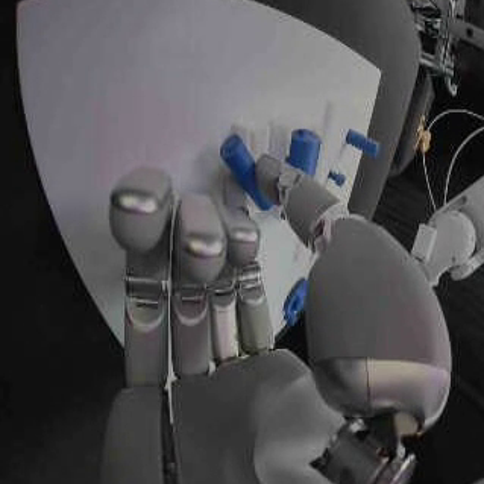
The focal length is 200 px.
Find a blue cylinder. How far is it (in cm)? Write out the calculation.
Pixel: (305, 144)
Edges: (290, 149), (317, 154)
Apparent size = √((317 - 290)² + (154 - 149)²) = 27 px
Physical size ≈ 2.1 cm
Distance = focal length × physical size / apparent size = 200 × 2.1 / 27 = 15.6 cm
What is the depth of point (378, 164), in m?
0.467
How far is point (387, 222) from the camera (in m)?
1.590
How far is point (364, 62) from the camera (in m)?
0.217
